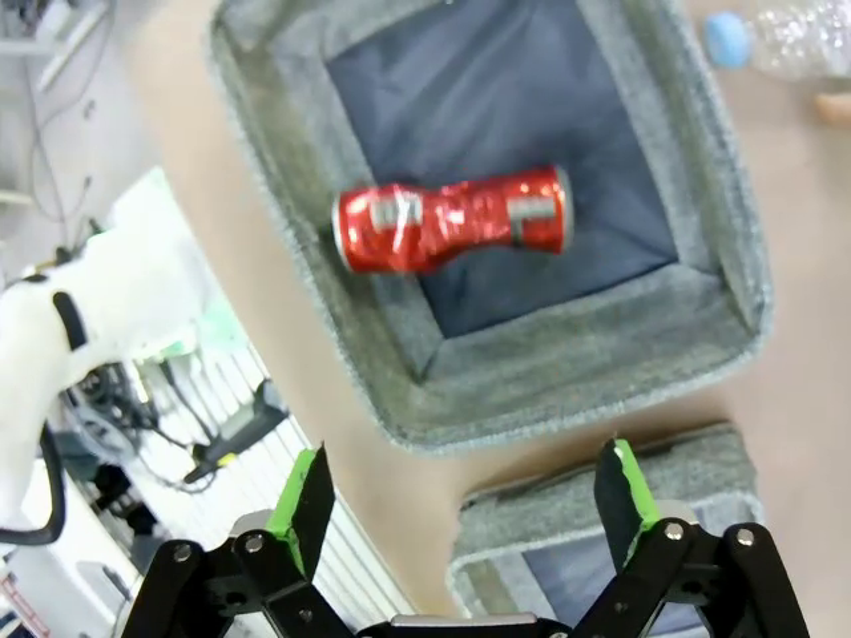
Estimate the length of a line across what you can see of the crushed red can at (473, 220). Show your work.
True span ~ 12.8 cm
Opposite edges: (334, 236), (572, 210)
Apparent span = sqrt((572 - 334)**2 + (236 - 210)**2) = 239 px
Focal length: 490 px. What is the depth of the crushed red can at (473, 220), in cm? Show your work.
Distance = focal length * true span / apparent span = 490 * 12.8 / 239 = 26.2 cm
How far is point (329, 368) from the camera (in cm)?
36.8
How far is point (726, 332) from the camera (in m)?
0.227
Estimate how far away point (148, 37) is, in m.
0.307
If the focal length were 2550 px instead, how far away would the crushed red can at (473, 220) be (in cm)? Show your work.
Distance = focal length * true span / apparent span = 2550 * 12.8 / 239 = 136.6 cm
